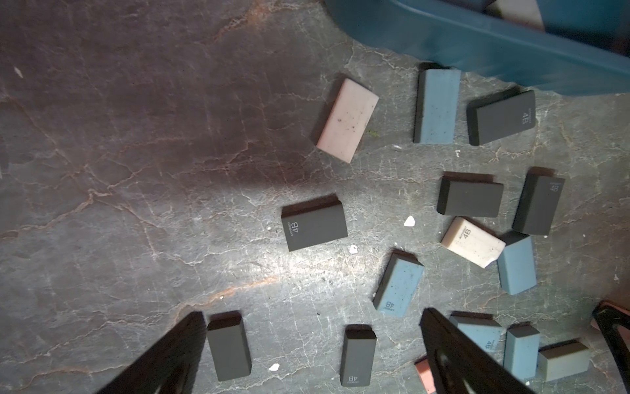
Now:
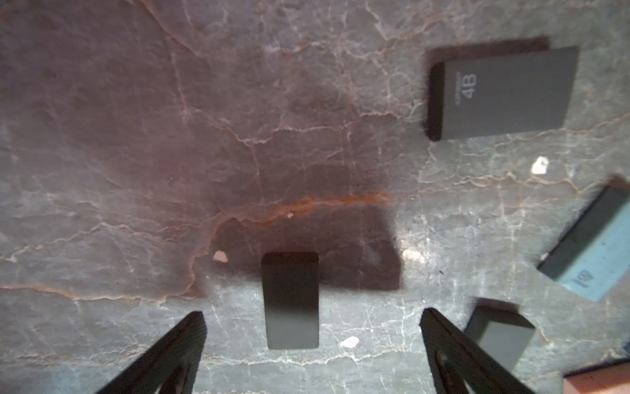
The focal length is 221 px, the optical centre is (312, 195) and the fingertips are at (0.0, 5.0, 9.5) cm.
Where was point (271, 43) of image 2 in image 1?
[196, 216]
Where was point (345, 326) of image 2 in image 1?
[268, 357]
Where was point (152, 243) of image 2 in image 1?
[139, 328]
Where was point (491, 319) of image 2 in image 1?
[349, 338]
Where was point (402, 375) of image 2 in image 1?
[313, 383]
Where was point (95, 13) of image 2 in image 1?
[102, 217]
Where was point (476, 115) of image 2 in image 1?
[303, 238]
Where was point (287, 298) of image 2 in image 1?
[225, 348]
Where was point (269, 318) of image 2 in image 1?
[216, 362]
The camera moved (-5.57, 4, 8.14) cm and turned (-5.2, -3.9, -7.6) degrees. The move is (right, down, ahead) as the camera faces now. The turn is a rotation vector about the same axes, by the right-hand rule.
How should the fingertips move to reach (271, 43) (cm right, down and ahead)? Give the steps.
Same point in image 1: (196, 216)
Lens distortion: small, but non-square pixels can throw off triangulation
Depth ≈ 7.9 cm
Right of the camera ≈ -1.5 cm
Down from the camera ≈ -5.1 cm
From the fingertips = (right, down, depth) − fingertips = (-1.5, -5.1, 7.9) − (0.0, 5.0, 9.5) = (-1.5, -10.1, -1.6) cm
If I closed now, would that point be between the fingertips? no
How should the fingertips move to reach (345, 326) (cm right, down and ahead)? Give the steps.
Same point in image 1: (268, 357)
Lens distortion: small
With the camera's turn undone = (268, 357) rotated by (5.2, 3.9, 7.6) degrees = (267, 321)
Disparity in x = 267 − 345 = -78 px
Pixels from centre = 267 − 312 = -45 px
Depth = (focal length × move right − pixels from centre × move ahead) ÷ disparity = (221 × (-5.57) − (-45) × 8.14) ÷ (-78) = (-1230.97 − (-366.3)) ÷ (-78) = -864.67 ÷ (-78) = 11.1 cm
Right of the camera ≈ 1.6 cm
Down from the camera ≈ 6.2 cm
From the fingertips = (right, down, depth) − fingertips = (1.6, 6.2, 11.1) − (0.0, 5.0, 9.5) = (1.6, 1.2, 1.6) cm
If I closed now, would that point be between the fingertips? maybe
